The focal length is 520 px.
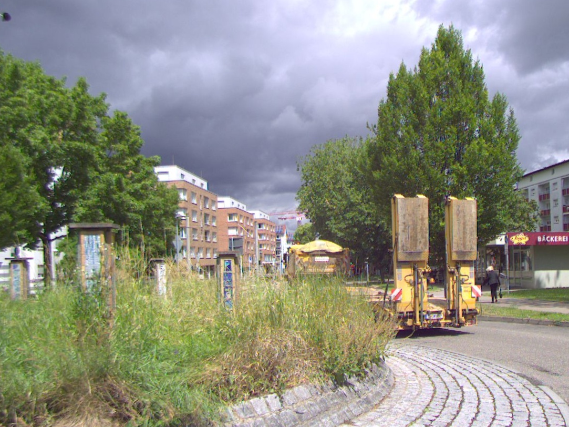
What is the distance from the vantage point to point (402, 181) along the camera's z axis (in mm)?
19172

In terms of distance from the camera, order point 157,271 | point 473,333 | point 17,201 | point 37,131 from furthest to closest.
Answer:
point 37,131, point 17,201, point 473,333, point 157,271

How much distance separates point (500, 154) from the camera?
21.0 m

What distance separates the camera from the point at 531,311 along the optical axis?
15.3m

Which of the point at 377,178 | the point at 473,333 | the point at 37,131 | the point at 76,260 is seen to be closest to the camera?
the point at 76,260

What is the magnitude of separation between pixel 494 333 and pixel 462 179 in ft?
24.7

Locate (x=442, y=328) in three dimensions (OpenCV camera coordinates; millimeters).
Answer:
(4081, 2851, 12834)

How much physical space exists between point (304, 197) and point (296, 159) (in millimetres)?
6762

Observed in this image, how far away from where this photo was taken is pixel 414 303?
40.0ft

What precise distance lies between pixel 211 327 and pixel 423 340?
6.68 m

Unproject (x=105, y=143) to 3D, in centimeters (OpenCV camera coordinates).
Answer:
(-1257, -471, 3887)

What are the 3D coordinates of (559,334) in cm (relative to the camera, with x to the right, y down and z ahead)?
(644, 269, 1138)

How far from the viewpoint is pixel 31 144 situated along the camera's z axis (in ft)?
94.4

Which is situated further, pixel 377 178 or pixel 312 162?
pixel 312 162

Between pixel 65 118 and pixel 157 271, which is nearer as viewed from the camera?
pixel 157 271

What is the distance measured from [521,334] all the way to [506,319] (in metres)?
3.53

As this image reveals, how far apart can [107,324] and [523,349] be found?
25.5 ft

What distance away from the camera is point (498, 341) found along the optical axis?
10.4 m

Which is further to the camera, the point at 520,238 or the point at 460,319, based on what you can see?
the point at 520,238

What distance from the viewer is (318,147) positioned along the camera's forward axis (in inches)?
2924

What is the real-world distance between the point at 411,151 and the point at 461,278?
7075mm

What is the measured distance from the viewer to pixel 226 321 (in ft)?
14.2

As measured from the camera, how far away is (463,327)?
13.0 m
